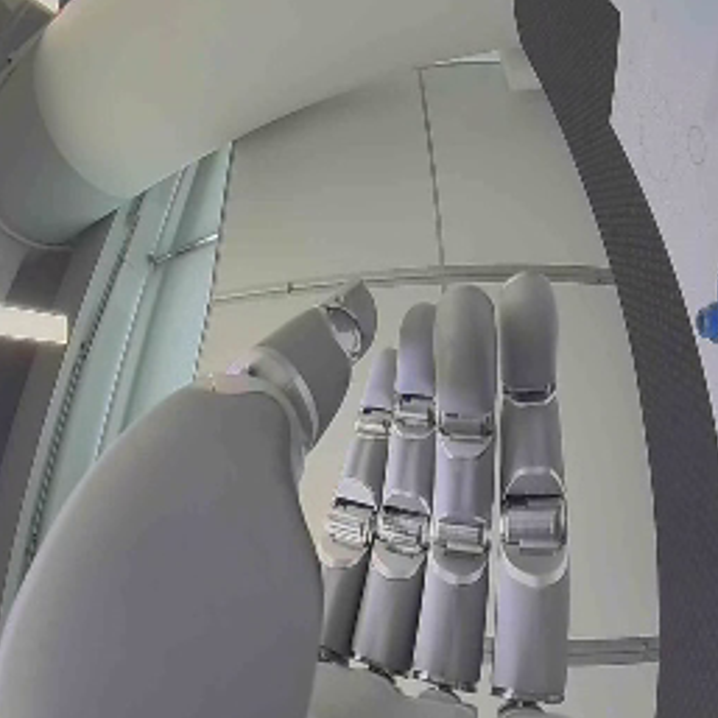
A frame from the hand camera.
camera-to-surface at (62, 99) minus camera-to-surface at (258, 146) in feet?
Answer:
-2.5
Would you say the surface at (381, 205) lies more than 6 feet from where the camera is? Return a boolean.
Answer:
false
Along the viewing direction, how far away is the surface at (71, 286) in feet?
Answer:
4.6
